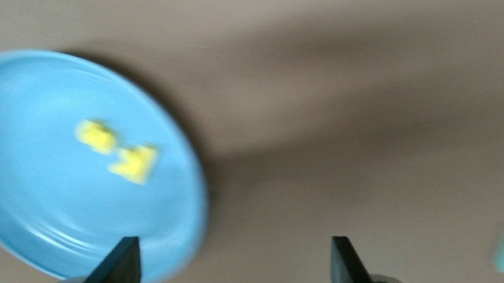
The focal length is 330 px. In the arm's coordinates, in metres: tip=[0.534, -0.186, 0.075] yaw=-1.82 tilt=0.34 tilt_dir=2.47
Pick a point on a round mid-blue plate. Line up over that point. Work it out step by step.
Round mid-blue plate: pixel (33, 193)
Where the gripper would land: (258, 163)
Offset right in the picture ≈ -0.183 m
Offset up in the picture ≈ -0.035 m
Picture right, in the arm's axes = (cos(yaw), sin(yaw)) = (cos(-1.82), sin(-1.82)) = (-0.247, -0.969)
Picture up, in the arm's axes = (-sin(yaw), cos(yaw)) = (0.969, -0.247)
Move = offset right × picture right + offset up × picture up = -0.183 × (-0.247, -0.969) + (-0.035) × (0.969, -0.247) = (0.011, 0.186) m
Target = tip + move = (0.534, -0.186) + (0.011, 0.186) = (0.545, 0.000) m
Distance to move = √(0.011² + 0.186²) = 0.186 m
Lined up before the move (within 0.02 m)? 0.186 ≥ 0.02, so no
